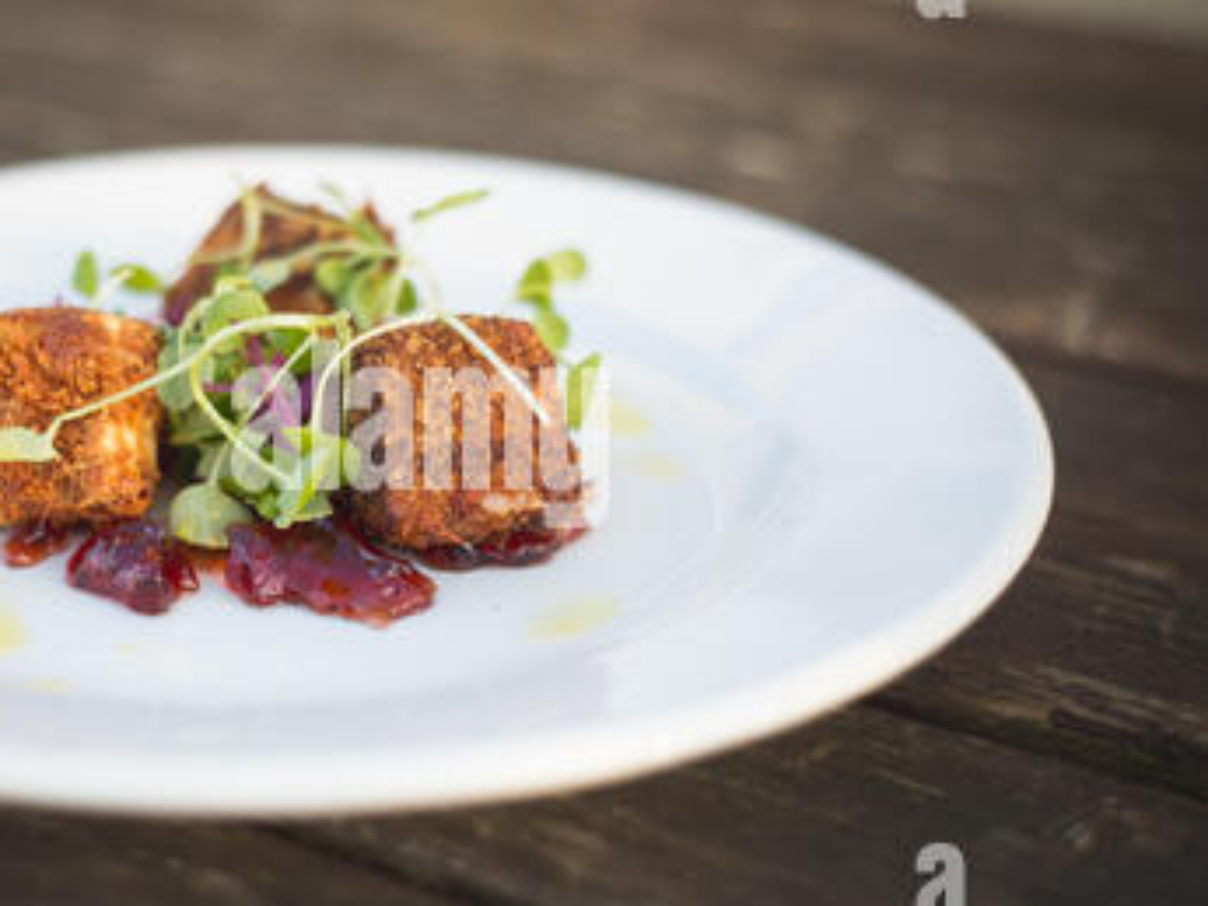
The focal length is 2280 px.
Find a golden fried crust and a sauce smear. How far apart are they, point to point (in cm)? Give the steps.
Golden fried crust: at (33, 397), depth ~ 39.6 cm
Sauce smear: at (323, 571), depth ~ 37.6 cm
Offset in the image plane ~ 5.9 cm
Depth offset = 39.6 - 37.6 = 2.0 cm
Total distance = sqrt(offset in the image plane**2 + depth offset**2) = sqrt(5.9**2 + 2.0**2) = 6.2 cm
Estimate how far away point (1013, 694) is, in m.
0.37
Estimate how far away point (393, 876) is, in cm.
33.1
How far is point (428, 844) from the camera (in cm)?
33.6
